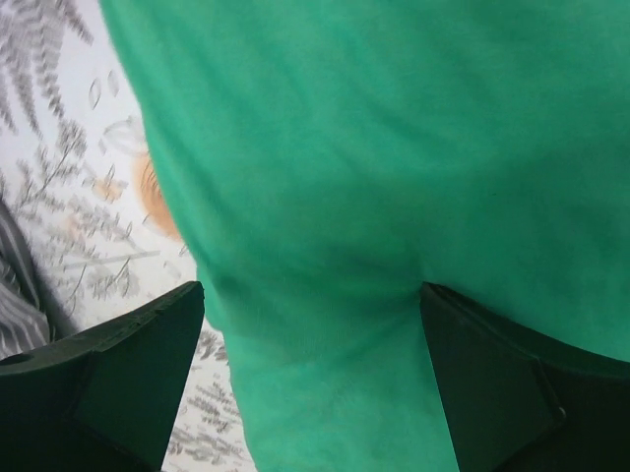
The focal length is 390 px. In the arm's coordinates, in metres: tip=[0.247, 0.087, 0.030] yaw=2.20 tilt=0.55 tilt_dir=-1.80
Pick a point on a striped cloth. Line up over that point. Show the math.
Striped cloth: at (25, 328)
Spot straight below the gripper: (317, 281)
Offset right in the image ≈ -0.194 m
Offset up in the image ≈ -0.076 m
Image right, in the arm's axes = (cos(yaw), sin(yaw)) = (cos(2.20), sin(2.20)) = (-0.589, 0.808)
Image up, in the arm's axes = (-sin(yaw), cos(yaw)) = (-0.808, -0.589)
Move = offset right * image right + offset up * image up = -0.194 * (-0.589, 0.808) + (-0.076) * (-0.808, -0.589) = (0.176, -0.112) m
New position = tip + move = (0.247, 0.087) + (0.176, -0.112) = (0.423, -0.025) m
Distance to move = sqrt(0.176^2 + (-0.112)^2) = 0.209 m
Lined up already (within 0.02 m)? 0.209 >= 0.02, so no
